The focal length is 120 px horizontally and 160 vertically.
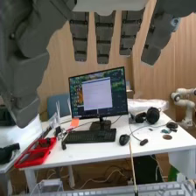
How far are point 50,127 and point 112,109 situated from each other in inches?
32.03

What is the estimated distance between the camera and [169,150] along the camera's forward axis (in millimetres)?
735

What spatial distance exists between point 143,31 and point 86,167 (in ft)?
7.402

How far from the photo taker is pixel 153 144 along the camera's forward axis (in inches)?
31.07

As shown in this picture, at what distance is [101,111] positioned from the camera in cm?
112.4

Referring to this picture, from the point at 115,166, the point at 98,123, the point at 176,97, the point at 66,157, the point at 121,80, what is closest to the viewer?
the point at 66,157

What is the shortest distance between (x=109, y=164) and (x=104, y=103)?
1186mm

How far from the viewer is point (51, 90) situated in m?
2.871

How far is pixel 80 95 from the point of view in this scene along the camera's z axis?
117.2 centimetres

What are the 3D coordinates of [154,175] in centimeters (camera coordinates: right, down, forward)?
(45.9, 48.8, 98.9)

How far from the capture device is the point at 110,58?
268.8 cm

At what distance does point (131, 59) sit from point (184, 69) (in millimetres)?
1121

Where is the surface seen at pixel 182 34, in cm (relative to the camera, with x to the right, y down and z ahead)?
(171.7, -98.2, 245.4)

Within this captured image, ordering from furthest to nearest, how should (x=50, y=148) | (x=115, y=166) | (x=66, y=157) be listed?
1. (x=115, y=166)
2. (x=50, y=148)
3. (x=66, y=157)

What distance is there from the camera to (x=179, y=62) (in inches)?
98.98

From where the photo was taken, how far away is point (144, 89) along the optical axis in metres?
2.570

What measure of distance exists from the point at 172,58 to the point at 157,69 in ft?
1.157

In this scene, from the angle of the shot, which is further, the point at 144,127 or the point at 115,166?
the point at 115,166

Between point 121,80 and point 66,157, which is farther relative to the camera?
point 121,80

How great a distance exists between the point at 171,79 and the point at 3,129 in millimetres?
2860

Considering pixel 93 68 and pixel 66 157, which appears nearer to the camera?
pixel 66 157

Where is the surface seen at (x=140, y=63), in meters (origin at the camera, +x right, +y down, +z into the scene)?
(0.862, -0.540, 2.507)

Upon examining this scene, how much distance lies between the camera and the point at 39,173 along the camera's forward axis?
1.908m
